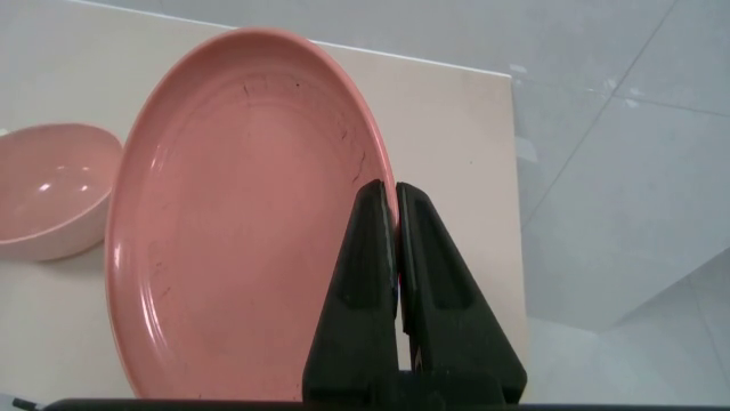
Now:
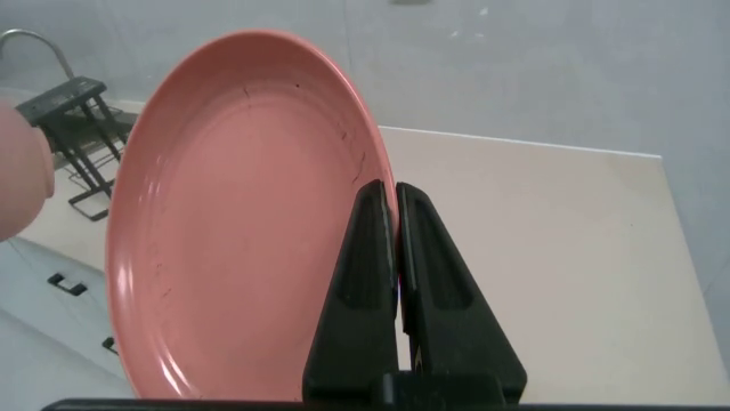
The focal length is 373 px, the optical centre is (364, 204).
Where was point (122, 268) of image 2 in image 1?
moved
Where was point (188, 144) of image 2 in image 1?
moved
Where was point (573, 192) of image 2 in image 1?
[412, 121]
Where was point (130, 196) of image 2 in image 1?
moved
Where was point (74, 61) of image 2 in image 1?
out of view
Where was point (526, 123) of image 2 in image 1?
[371, 28]
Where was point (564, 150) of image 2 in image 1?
[411, 64]
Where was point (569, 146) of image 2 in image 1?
[419, 59]
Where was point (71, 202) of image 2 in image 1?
out of view
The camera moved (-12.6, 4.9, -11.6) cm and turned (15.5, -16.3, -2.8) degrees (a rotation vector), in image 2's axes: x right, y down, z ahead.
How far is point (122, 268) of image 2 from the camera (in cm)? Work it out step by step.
In image 1: it moved, so can't triangulate
Estimated depth ~ 20.0 cm
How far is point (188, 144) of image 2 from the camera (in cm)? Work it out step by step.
In image 1: it moved, so can't triangulate
Estimated depth ~ 19.9 cm
